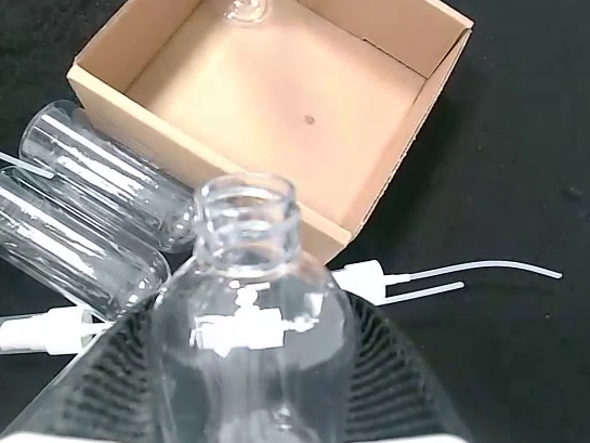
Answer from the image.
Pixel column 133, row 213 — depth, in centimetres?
24.6 cm
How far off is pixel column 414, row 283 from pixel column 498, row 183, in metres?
0.085 m
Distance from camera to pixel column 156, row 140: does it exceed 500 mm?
no
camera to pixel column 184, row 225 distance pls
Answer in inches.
9.7 in
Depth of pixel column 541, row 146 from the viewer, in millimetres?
316 mm
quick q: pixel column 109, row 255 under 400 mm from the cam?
yes
